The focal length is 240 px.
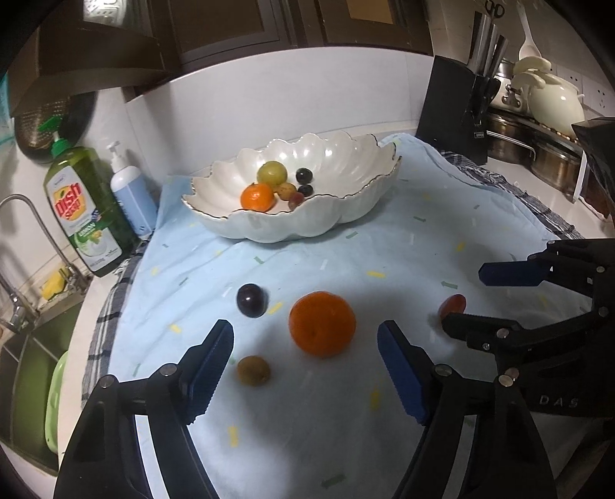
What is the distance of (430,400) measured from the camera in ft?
0.193

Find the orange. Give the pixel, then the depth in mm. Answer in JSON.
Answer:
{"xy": [321, 323], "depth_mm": 141}

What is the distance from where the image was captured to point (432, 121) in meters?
0.389

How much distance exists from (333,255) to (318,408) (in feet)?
0.473

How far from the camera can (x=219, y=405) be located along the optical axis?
13.5 cm

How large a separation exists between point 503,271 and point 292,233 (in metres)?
0.187

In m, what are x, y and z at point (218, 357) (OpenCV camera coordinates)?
(-0.037, 0.042, 0.091)

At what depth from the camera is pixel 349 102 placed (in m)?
0.400

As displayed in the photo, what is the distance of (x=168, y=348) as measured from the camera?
17.6 centimetres

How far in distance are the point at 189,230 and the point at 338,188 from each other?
23.3cm

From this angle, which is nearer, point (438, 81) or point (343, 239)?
point (343, 239)

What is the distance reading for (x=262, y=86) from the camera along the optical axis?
33.1cm

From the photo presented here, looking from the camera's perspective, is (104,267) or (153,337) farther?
(104,267)

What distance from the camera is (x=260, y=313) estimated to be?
0.629 feet

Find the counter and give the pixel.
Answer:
[554, 195]

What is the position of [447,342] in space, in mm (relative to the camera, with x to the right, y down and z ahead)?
(104, 59, 142)

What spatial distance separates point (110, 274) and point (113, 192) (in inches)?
5.41

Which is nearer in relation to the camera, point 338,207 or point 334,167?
point 338,207

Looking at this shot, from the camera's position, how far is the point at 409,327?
15.9cm
